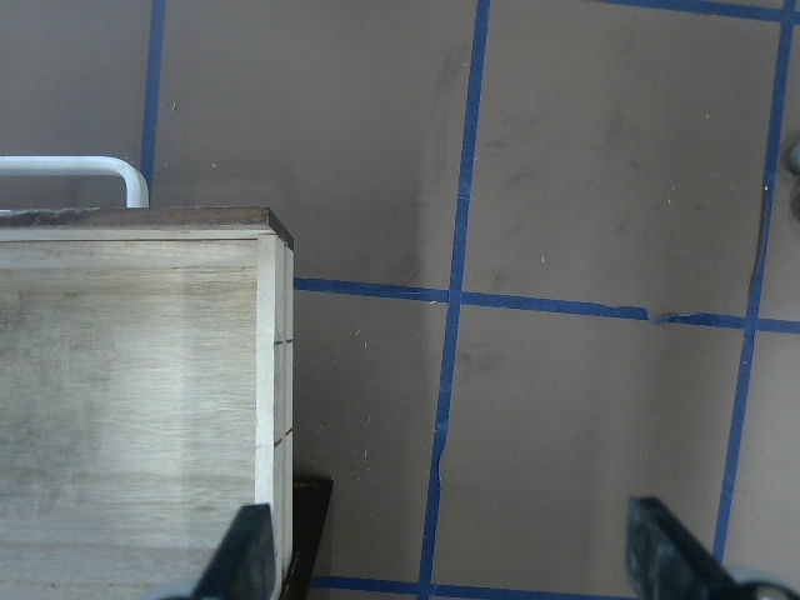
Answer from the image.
[request] What's the camera's distance to the white bar handle?
A: 16.9 centimetres B: 107.6 centimetres C: 58.1 centimetres D: 31.3 centimetres
[reply] D
[request] How far left or right of the fingertips is the white bar handle?
A: 15.6 centimetres to the left B: 15.6 centimetres to the right
[reply] A
